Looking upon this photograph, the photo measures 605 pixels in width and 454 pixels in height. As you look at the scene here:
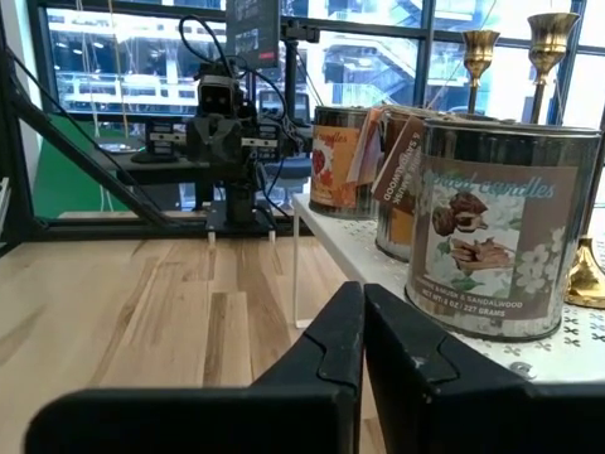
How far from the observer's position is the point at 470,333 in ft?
0.565

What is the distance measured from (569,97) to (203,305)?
4.804 meters

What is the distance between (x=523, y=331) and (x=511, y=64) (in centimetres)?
455.3

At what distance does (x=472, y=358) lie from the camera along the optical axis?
0.063 meters

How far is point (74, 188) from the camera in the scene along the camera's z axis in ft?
10.019

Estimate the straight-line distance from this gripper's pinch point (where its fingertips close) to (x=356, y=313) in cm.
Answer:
2.6

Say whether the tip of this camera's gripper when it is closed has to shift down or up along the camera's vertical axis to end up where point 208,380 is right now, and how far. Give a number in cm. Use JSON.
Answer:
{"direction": "down", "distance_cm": 12.3}

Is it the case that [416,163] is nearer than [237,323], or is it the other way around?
[416,163]

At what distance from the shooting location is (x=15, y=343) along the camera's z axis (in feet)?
1.415

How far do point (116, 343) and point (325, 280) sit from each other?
0.918 feet

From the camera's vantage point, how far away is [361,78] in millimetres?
3668

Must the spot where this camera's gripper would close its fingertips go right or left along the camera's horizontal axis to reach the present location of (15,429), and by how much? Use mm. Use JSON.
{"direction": "left", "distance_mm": 237}

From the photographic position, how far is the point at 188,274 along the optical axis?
0.604 metres

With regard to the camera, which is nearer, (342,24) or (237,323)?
(237,323)

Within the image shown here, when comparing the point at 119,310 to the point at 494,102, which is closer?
the point at 119,310

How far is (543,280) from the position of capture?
160 millimetres

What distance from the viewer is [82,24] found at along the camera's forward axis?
3.297m

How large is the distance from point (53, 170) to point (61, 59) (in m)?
1.050

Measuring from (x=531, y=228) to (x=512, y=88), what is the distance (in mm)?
4554

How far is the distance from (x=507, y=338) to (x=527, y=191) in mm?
64

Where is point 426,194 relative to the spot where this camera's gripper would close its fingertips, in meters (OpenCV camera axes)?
(0.038, -0.033, 0.070)

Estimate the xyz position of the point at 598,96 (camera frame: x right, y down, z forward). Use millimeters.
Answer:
(3098, -1368, 4026)

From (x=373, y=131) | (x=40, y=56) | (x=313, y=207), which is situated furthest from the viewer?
(x=40, y=56)

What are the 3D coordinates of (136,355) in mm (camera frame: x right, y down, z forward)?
(-164, 128, 416)

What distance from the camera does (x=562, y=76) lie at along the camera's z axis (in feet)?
13.142

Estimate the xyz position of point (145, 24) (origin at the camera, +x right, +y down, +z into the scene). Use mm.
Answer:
(-1246, -1614, 3311)

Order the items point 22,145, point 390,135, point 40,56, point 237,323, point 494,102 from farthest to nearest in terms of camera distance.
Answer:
point 494,102 → point 40,56 → point 22,145 → point 237,323 → point 390,135
